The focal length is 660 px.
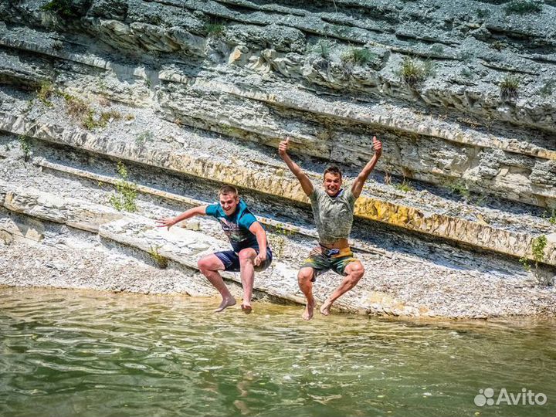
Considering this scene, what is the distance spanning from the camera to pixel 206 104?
47.9 ft

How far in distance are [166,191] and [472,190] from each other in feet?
20.4

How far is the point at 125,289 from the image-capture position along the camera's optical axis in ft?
36.3

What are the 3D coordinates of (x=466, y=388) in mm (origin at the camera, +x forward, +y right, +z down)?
(6062, 1725, 1647)

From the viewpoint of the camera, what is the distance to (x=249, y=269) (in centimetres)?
845

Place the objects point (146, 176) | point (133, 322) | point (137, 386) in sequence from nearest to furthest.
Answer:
point (137, 386) → point (133, 322) → point (146, 176)

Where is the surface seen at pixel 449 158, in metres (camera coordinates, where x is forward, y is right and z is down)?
(13.16, 3.41, -0.99)

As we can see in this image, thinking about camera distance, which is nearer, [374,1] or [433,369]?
[433,369]

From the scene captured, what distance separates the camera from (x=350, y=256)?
8.72 m

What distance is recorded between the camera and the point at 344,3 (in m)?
14.3

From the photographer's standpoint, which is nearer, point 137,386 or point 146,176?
point 137,386

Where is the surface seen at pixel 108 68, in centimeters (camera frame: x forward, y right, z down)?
(1556, -398, -329)

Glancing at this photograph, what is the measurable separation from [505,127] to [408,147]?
1.91 m

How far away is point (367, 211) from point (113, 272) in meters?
4.68

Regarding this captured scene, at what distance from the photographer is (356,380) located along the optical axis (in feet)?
20.6

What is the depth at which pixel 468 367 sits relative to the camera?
6.81m

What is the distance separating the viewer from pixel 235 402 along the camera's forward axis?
5.51m

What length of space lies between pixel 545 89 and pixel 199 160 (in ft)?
22.0

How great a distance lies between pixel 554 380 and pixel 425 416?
74.0 inches

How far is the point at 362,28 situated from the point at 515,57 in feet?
10.4

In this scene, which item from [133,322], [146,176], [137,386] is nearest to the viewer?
[137,386]

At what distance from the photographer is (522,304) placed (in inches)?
419
